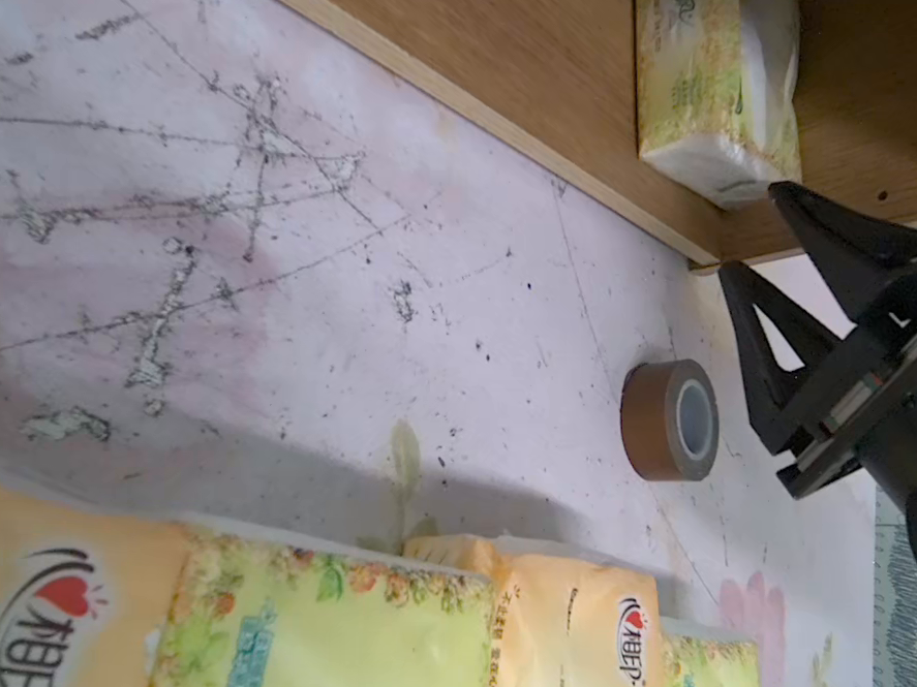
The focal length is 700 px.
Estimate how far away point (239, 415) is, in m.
0.20
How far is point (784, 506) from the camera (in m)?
0.49
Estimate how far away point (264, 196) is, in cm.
20.9
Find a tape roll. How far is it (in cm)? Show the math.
Location: (665, 395)
Edge pixels: (669, 363), (669, 480)
Size in pixels = 480 - 363 = 117 px
Real size ≈ 5.3 cm
Depth = focal length · real size / size in pixels = 700 · 5.3 / 117 = 31.7 cm
